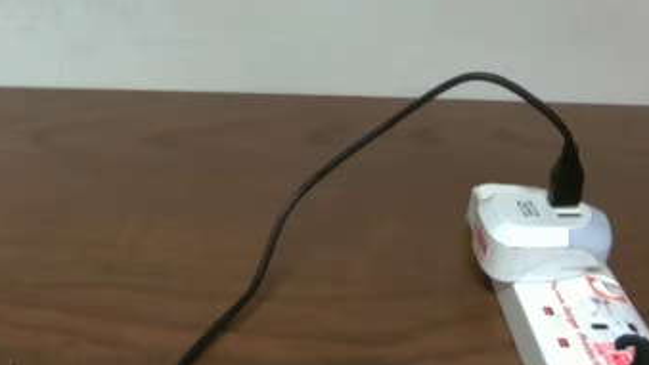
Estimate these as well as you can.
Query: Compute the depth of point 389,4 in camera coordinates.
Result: 58.1 cm
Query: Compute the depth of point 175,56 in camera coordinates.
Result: 59.7 cm
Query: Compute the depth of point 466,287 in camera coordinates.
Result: 37.2 cm
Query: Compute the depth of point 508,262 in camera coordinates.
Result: 34.3 cm
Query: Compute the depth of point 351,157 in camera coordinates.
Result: 50.2 cm
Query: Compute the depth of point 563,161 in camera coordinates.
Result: 34.2 cm
